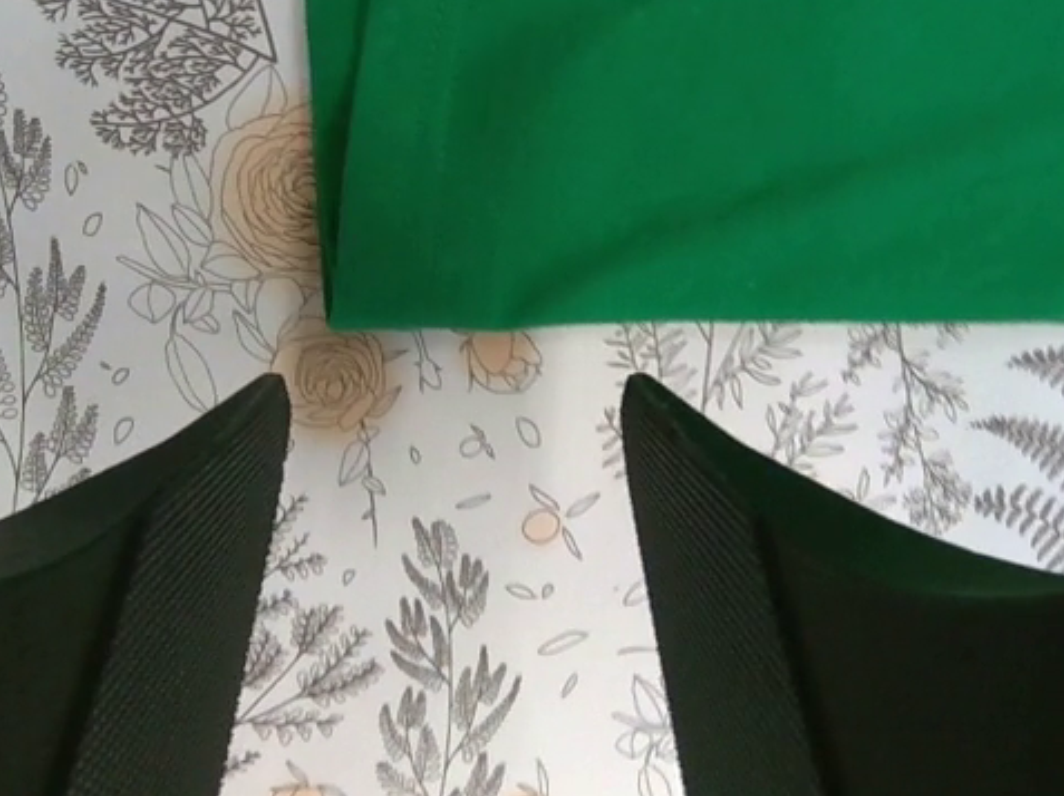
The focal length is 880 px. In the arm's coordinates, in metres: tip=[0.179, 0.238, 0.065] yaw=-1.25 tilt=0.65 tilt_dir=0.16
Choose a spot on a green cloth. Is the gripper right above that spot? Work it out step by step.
Green cloth: at (699, 25)
Going straight down, the gripper lands at: (432, 326)
Error right in the image ≈ 0.057 m
Error up in the image ≈ 0.062 m
Image right, in the arm's axes = (cos(yaw), sin(yaw)) = (cos(-1.25), sin(-1.25)) = (0.315, -0.949)
Image up, in the arm's axes = (-sin(yaw), cos(yaw)) = (0.949, 0.315)
Move = error right × image right + error up × image up = 0.057 × (0.315, -0.949) + 0.062 × (0.949, 0.315) = (0.077, -0.035) m
New position = tip + move = (0.179, 0.238) + (0.077, -0.035) = (0.256, 0.203) m
Length of the move = √(0.077² + (-0.035)²) = 0.085 m
Lined up (within 0.02 m)? 0.085 ≥ 0.02, so no
